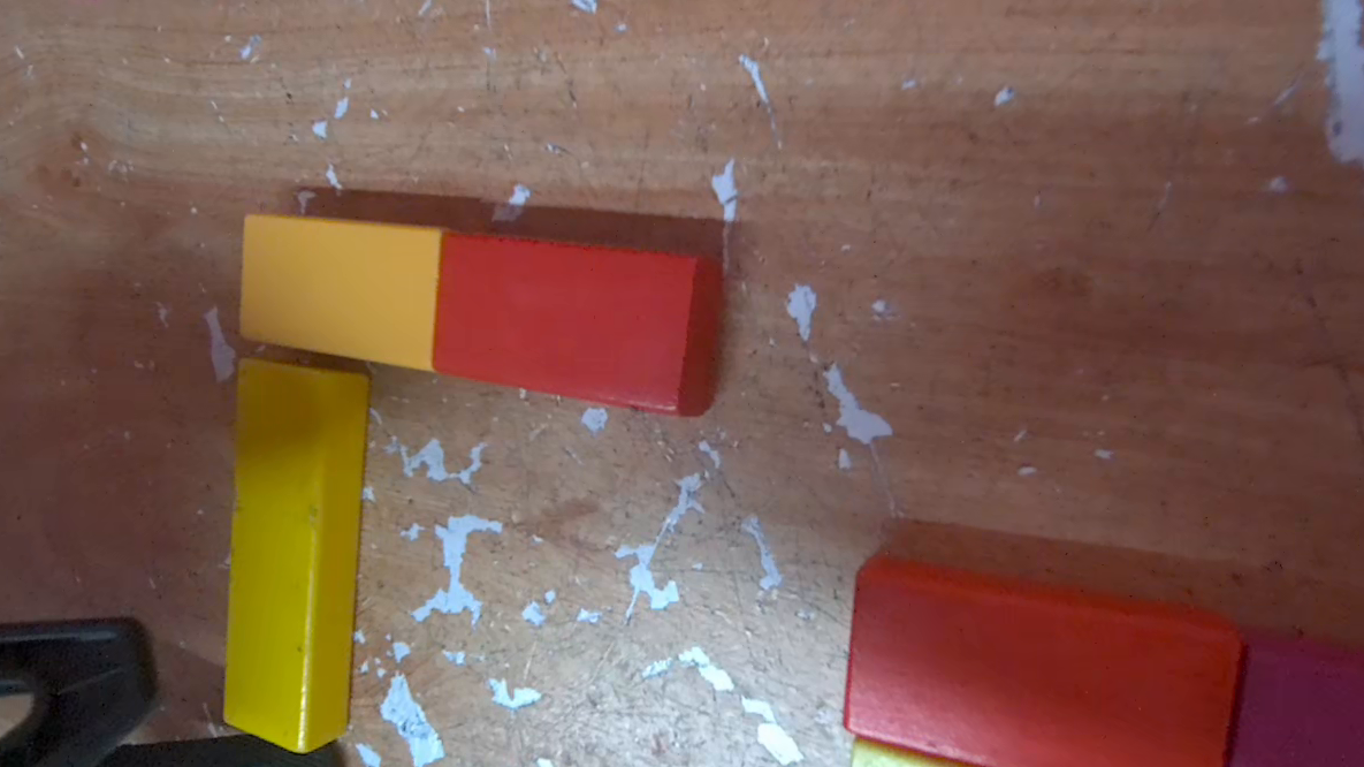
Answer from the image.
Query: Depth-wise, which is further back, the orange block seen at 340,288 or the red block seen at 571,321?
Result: the orange block
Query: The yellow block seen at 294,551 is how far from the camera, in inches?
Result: 7.6 in
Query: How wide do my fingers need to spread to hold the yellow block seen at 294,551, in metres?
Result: 0.033 m
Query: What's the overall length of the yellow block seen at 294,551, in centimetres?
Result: 9.1 cm
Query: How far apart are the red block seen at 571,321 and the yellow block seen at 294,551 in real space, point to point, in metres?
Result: 0.096 m
